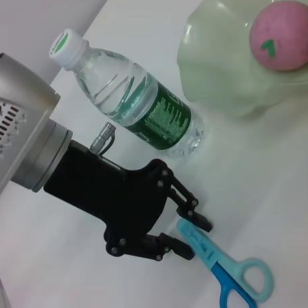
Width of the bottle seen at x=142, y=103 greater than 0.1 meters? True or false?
False
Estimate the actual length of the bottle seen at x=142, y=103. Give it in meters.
About 0.178 meters
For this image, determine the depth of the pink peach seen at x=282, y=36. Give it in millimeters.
About 371 millimeters
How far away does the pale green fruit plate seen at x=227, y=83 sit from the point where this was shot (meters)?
About 0.442 meters
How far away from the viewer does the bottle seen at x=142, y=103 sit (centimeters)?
About 39.4 centimeters
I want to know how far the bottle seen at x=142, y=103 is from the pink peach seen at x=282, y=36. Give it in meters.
About 0.143 meters
